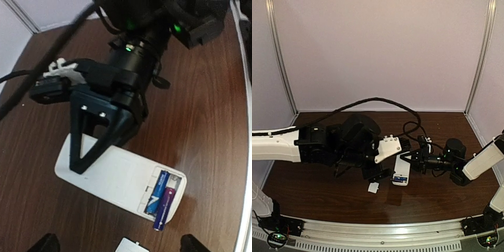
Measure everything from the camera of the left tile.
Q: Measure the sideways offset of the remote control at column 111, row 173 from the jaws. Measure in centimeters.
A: Left 0.8 cm.
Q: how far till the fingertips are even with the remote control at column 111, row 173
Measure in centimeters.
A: About 9.7 cm.
